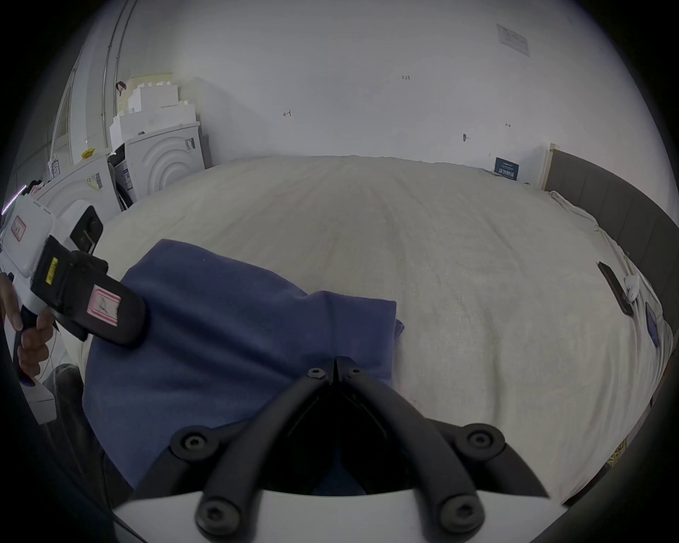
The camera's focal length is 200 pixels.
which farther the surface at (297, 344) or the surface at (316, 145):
surface at (316, 145)
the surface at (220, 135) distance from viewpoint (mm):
994
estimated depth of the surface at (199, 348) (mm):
109
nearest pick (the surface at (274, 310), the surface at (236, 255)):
surface at (274, 310)
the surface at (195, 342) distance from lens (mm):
108
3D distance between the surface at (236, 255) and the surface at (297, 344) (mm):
152
